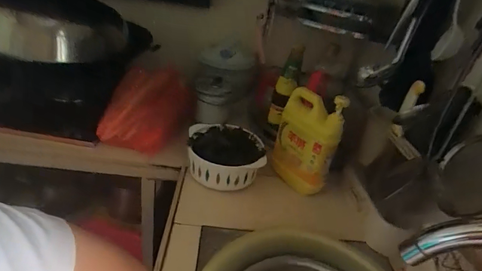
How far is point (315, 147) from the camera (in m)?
0.710
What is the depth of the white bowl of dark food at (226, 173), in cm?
77.3
